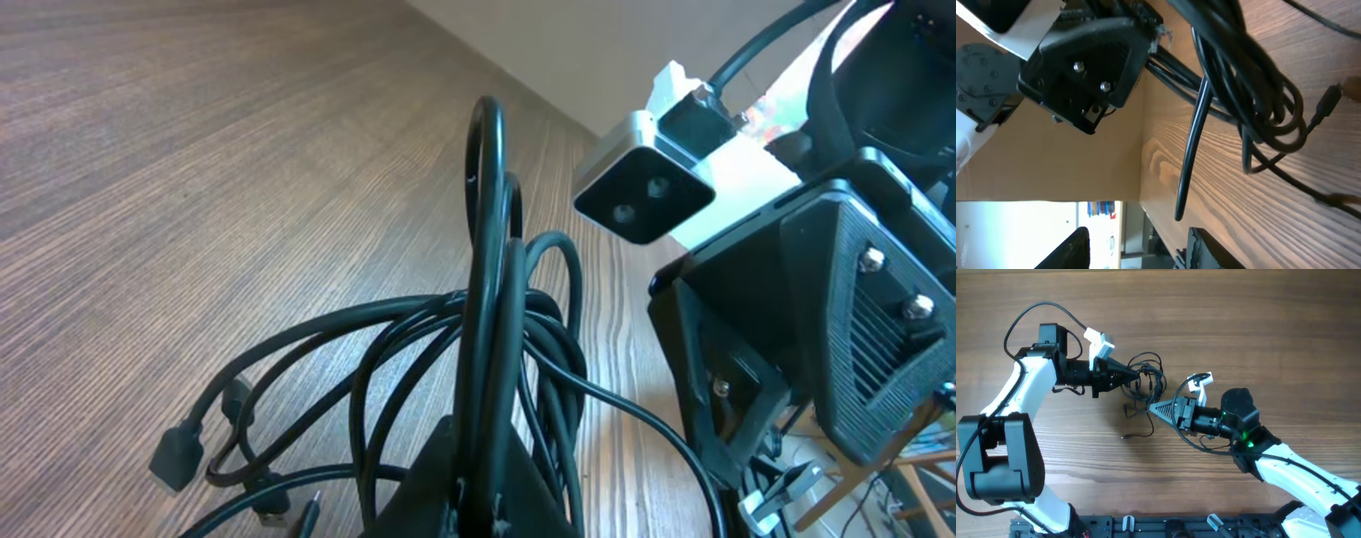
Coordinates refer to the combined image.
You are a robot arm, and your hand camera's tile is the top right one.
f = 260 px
left/right shift for the small plug at (1330, 101) ... 0.151 m right
EE vertical move in image to aim at the small plug at (1330, 101) ... up
the small plug at (1330, 101) ahead of fingertips along the approach axis ... 0.134 m
